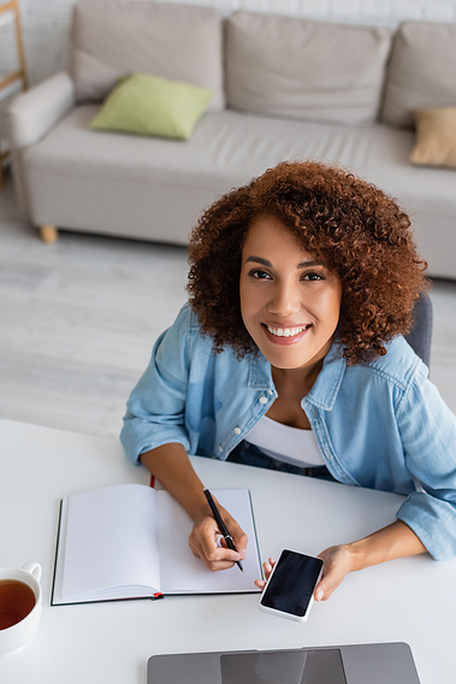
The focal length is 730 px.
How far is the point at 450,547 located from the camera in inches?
39.7

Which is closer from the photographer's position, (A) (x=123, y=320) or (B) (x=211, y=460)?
(B) (x=211, y=460)

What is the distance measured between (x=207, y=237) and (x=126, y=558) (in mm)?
507

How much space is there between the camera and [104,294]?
9.40 feet

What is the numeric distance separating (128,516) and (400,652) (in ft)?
1.36

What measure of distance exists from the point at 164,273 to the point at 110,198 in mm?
370

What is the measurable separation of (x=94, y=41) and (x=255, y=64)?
72 centimetres

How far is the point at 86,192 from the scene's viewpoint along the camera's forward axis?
117 inches

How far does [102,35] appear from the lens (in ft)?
10.6

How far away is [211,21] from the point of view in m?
3.20

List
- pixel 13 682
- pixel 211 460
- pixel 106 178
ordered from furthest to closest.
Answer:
pixel 106 178 → pixel 211 460 → pixel 13 682

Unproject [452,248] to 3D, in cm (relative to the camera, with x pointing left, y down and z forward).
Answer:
(-85, -35, 276)

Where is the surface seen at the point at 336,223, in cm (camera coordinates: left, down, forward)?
(-15, -16, 101)

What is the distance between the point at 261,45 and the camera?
124 inches

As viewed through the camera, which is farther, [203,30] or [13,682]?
[203,30]

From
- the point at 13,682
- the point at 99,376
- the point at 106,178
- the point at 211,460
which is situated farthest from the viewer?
the point at 106,178

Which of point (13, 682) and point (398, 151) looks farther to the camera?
point (398, 151)

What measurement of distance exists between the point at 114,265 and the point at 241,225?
6.50 ft

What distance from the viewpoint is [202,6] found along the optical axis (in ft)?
10.9

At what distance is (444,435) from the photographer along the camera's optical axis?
1085 mm

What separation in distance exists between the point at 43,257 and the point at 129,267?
0.37m

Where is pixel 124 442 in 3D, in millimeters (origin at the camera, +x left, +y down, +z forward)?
(167, 162, 1178)

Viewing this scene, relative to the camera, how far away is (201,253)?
118cm
